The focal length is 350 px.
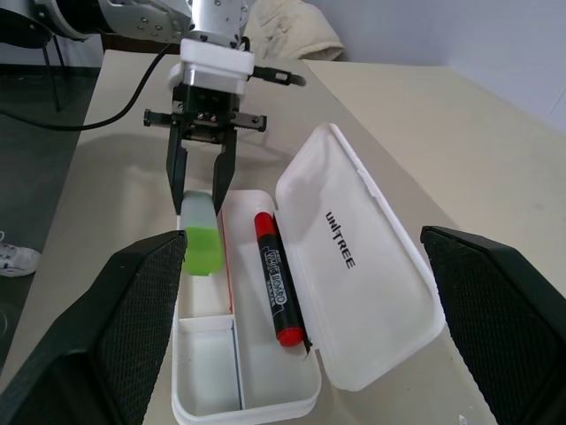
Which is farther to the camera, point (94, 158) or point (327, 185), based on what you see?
point (94, 158)

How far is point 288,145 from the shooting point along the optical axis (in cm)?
45.8

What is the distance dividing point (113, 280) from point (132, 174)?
1.092 ft

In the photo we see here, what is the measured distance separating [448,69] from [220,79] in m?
0.79

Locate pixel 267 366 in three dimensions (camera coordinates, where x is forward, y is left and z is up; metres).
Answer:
(0.223, 0.006, -0.100)

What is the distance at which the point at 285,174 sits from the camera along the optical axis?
33.4 centimetres

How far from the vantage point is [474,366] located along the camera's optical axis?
7.6cm

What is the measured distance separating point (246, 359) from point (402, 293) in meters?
0.11

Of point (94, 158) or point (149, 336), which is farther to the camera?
point (94, 158)

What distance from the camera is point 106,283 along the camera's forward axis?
0.216 feet

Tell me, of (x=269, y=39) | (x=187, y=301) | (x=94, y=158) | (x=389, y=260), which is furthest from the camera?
(x=269, y=39)

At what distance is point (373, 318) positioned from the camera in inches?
7.62

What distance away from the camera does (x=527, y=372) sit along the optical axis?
0.06m

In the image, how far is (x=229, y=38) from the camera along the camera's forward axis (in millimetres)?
303

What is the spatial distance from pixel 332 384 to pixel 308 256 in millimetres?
92

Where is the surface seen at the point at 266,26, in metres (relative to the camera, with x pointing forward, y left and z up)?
(1.121, 0.032, 0.598)

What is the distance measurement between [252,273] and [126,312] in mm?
219

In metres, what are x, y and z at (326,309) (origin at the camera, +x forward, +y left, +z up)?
(0.236, -0.034, -0.067)

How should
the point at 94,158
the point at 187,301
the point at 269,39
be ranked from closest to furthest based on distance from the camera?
the point at 187,301 < the point at 94,158 < the point at 269,39

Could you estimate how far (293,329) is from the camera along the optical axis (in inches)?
8.84

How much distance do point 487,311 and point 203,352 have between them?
0.19 meters

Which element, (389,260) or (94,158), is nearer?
(389,260)

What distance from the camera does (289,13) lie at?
1.05 metres
